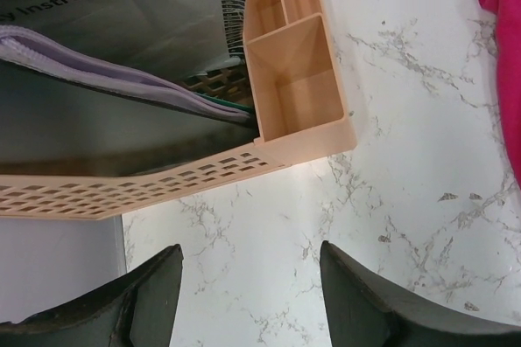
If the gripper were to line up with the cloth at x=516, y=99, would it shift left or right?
right

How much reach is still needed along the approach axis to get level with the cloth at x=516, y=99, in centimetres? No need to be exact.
15 centimetres

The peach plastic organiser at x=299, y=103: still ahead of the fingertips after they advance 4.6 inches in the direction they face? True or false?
true

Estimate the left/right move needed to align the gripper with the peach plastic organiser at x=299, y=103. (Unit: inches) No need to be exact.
right 2 inches

